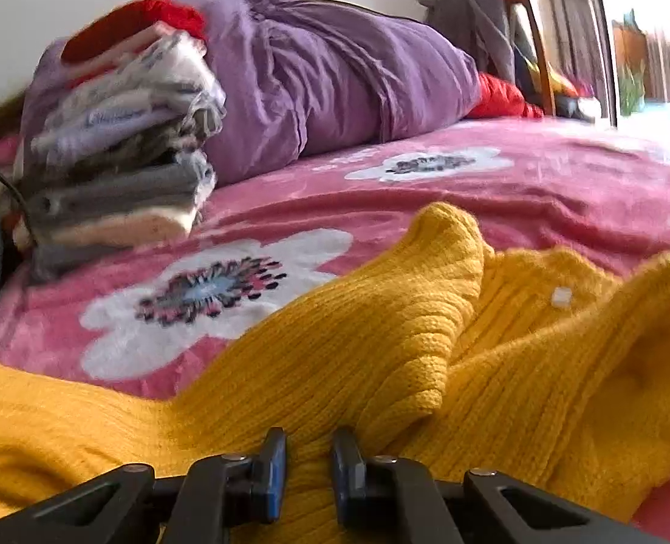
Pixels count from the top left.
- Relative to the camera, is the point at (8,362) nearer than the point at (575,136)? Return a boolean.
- True
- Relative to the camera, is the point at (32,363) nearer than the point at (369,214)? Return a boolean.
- True
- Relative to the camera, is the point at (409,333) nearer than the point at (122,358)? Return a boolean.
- True
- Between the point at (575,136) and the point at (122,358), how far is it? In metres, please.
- ~0.790 meters.
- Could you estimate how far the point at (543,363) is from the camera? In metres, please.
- ~0.123 meters.
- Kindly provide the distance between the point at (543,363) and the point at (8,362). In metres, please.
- ~0.365 meters.
